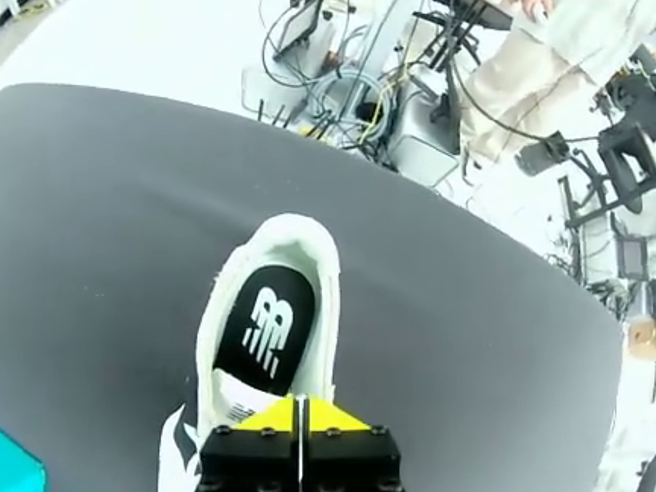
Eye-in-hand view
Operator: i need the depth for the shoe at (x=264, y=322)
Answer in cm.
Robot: 21.6cm
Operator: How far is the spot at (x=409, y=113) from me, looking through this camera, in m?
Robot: 0.984m
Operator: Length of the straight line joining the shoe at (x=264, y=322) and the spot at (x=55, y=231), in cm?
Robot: 23.2cm
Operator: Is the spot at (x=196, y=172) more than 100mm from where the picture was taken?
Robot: Yes
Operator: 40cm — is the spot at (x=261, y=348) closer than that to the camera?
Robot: Yes
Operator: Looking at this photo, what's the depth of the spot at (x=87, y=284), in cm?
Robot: 22.4cm
